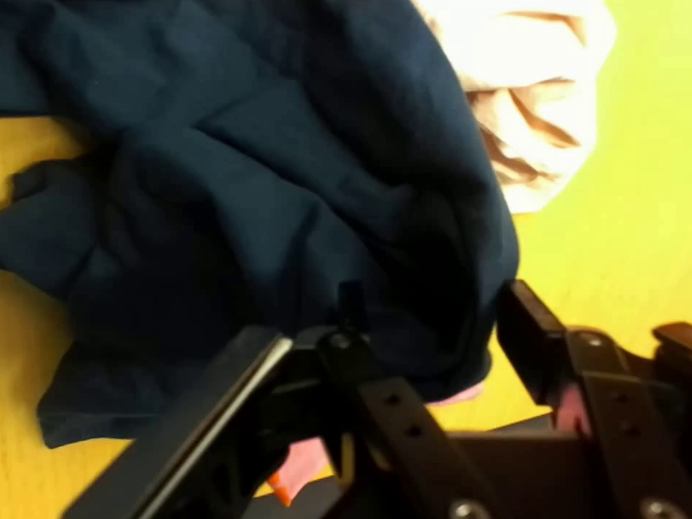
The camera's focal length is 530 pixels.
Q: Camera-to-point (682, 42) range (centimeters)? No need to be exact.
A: 36 centimetres
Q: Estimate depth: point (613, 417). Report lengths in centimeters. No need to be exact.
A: 9 centimetres
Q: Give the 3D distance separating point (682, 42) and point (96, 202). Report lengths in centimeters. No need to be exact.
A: 38 centimetres
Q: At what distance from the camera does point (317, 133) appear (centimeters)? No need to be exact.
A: 22 centimetres
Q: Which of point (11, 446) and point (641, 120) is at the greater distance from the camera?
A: point (641, 120)
